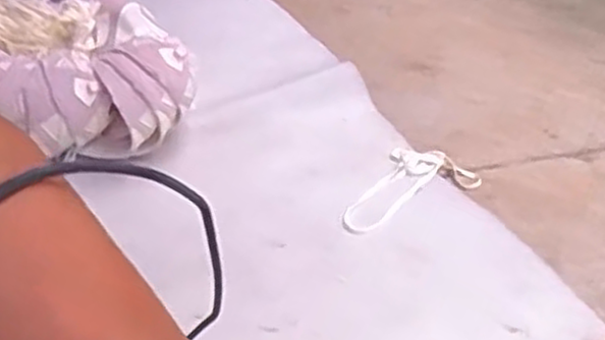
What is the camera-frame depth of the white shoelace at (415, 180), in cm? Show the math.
Opposite edges: (344, 228), (477, 174)
Actual span across the view ≈ 22.9 cm
Span in the image = sqrt((477 - 344)^2 + (228 - 174)^2) = 144 px
Focal length ≈ 770 px
Depth = focal length * actual span / span in the image = 770 * 22.9 / 144 = 122.5 cm
